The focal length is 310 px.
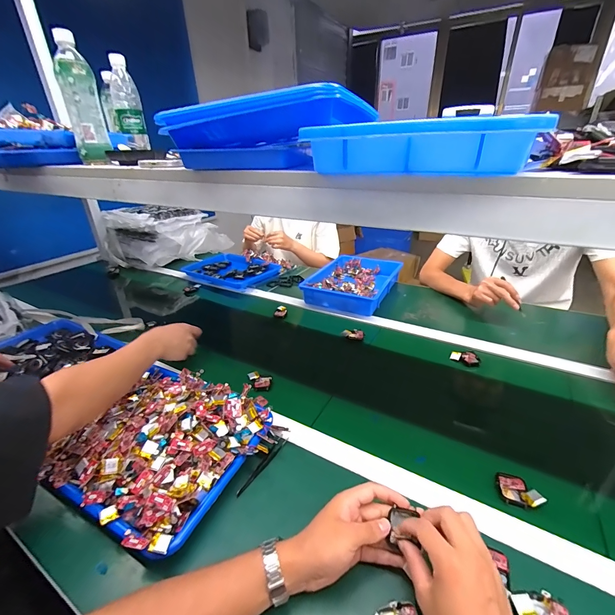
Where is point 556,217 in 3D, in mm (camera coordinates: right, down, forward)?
(213, -77, 270)

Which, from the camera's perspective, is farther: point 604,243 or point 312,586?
point 312,586

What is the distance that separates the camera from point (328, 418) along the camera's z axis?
576mm

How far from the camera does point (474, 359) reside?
697 millimetres

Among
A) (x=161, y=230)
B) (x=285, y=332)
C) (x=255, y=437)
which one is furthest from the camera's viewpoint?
(x=285, y=332)

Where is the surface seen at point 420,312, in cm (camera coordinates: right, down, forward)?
(31.6, 1.5, 87.9)

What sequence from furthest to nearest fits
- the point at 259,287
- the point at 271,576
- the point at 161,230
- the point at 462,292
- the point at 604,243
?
the point at 161,230
the point at 259,287
the point at 462,292
the point at 271,576
the point at 604,243

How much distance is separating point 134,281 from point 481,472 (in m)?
1.312

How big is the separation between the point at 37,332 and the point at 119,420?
53.8cm

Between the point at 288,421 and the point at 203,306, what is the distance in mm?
995

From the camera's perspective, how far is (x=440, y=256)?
104.4cm

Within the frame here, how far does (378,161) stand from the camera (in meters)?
0.309

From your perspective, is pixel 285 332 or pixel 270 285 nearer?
pixel 270 285

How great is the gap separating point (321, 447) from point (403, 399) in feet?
2.676

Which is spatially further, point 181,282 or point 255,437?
point 181,282

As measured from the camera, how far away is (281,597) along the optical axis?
321 millimetres

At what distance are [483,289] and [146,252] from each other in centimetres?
118.8

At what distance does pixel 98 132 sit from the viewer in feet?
2.038

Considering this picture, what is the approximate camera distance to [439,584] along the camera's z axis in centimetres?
28.5

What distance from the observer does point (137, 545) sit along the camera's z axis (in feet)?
1.183

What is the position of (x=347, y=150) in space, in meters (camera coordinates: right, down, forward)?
(0.039, -0.154, 0.309)

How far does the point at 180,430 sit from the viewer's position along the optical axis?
0.458 meters

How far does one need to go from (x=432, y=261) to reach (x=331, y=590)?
0.931 metres
